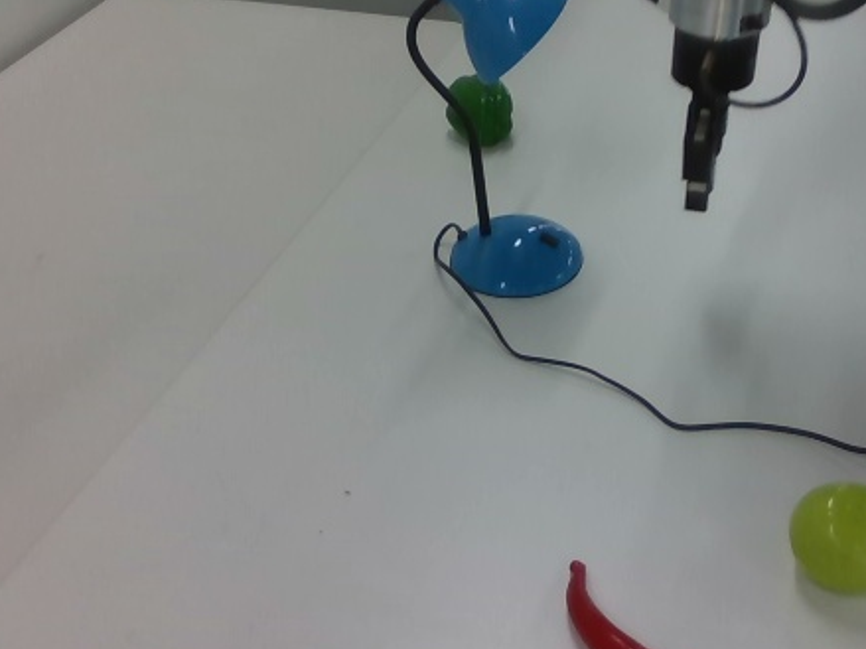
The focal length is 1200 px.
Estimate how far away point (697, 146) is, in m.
1.051
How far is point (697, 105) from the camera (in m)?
1.058
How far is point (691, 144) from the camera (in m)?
1.050
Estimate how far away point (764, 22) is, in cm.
102.3
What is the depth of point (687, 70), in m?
1.048
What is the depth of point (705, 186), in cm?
110.6
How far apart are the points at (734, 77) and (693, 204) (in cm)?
13.2
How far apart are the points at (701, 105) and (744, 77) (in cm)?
4.4
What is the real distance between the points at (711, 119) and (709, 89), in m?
0.026
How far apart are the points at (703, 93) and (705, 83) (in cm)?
0.9
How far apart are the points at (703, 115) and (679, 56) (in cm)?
5.6
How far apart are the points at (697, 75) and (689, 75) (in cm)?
0.8
